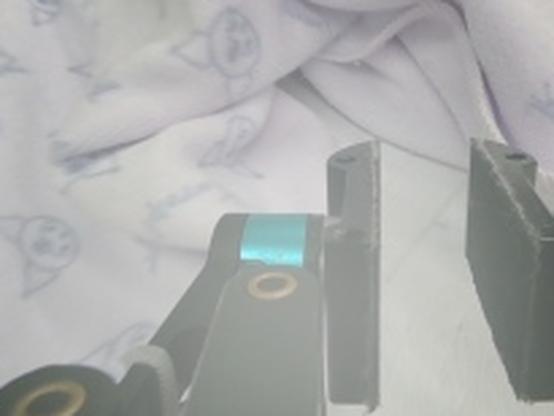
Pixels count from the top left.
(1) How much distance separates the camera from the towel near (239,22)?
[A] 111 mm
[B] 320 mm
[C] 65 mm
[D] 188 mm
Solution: [D]
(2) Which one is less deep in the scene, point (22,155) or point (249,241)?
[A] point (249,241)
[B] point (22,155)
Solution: [A]
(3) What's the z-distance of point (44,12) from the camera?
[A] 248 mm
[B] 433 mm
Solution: [A]
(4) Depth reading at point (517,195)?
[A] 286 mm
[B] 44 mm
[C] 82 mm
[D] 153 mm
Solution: [C]
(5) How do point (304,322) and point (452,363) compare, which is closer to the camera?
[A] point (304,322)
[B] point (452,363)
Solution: [A]
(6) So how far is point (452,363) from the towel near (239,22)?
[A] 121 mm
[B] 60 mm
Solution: [A]
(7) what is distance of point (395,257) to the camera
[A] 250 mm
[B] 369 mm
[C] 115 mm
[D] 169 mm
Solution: [D]
